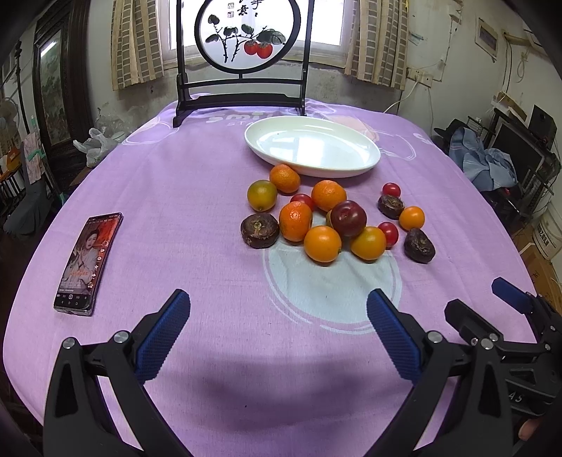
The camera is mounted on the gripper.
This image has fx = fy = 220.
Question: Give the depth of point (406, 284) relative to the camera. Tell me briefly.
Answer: Maybe 207 mm.

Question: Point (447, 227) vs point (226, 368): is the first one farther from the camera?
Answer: Yes

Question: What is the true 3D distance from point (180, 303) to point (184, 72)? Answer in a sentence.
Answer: The distance is about 629 mm.

